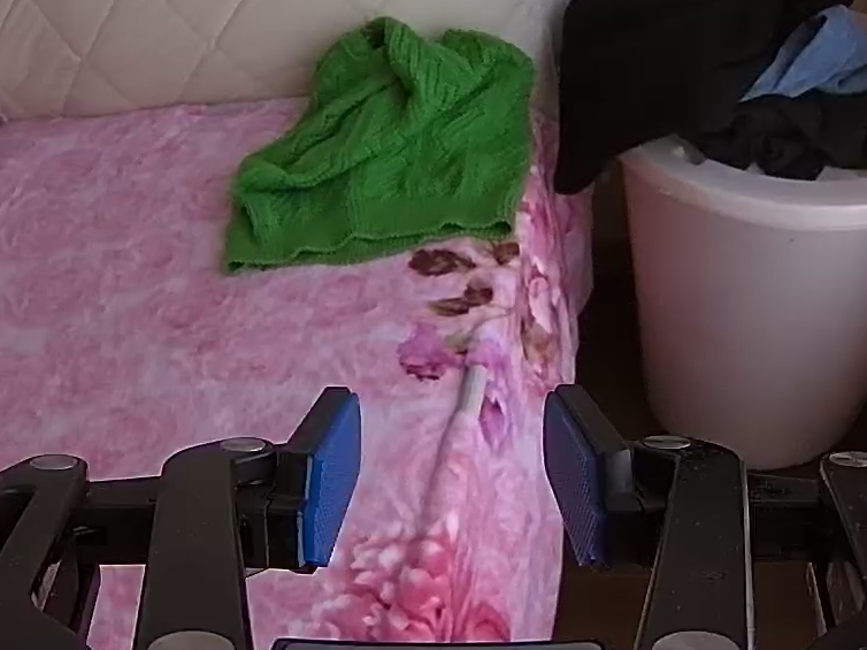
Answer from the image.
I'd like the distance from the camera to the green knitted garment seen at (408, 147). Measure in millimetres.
Approximately 934 mm.
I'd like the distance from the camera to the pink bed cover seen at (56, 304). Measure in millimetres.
Approximately 886 mm.
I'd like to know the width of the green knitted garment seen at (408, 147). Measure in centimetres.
Approximately 30.3 cm.
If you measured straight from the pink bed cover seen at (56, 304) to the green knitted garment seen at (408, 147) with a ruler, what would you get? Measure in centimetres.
Approximately 42.9 cm.
